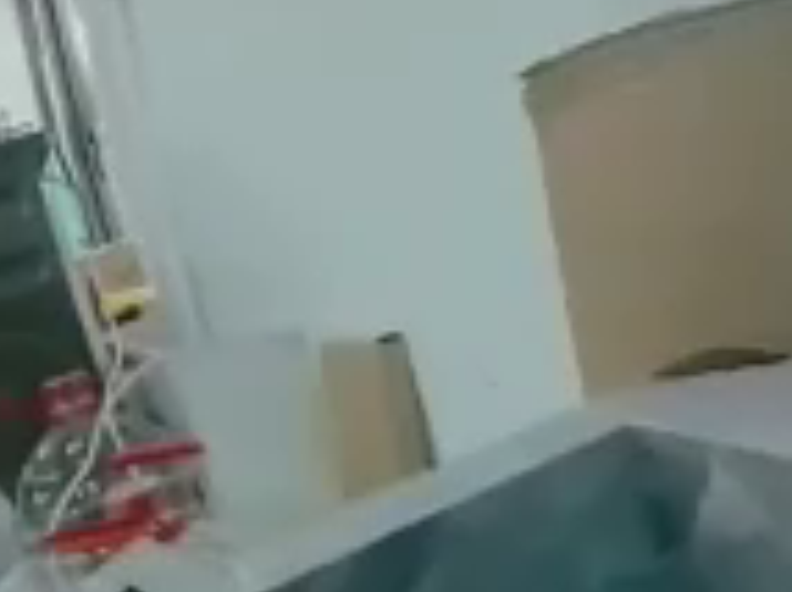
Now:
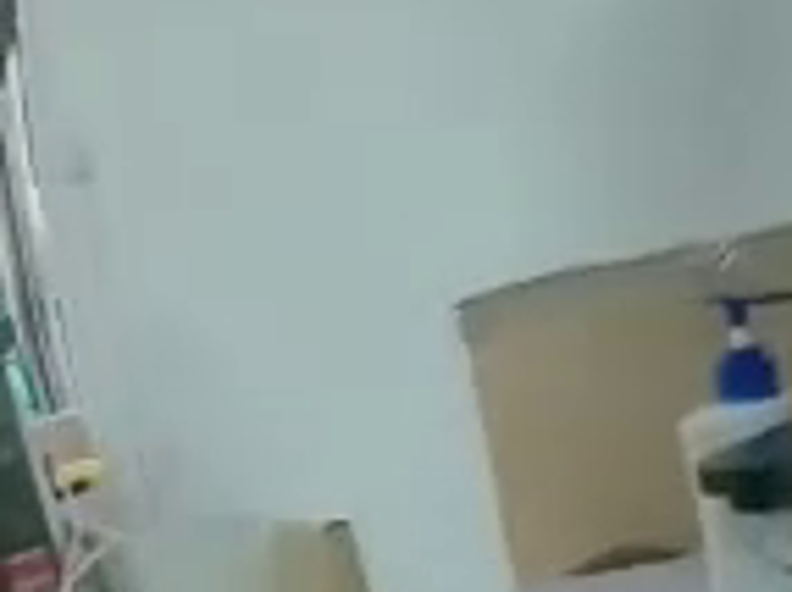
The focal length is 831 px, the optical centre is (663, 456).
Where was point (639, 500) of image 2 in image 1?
[738, 297]
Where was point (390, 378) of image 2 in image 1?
[446, 169]
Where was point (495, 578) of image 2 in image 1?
[562, 386]
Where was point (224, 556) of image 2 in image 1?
[270, 374]
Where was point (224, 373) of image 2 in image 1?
[270, 179]
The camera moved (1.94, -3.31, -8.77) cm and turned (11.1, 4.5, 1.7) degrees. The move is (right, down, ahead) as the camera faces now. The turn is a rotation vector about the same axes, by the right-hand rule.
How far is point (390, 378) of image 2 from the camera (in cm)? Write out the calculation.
Match in image 1: (446, 169)
Lens distortion: too large to triangulate
Depth ≈ 84.9 cm
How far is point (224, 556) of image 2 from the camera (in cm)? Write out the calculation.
Match in image 1: (270, 374)
Lens distortion: too large to triangulate
Depth ≈ 115.2 cm
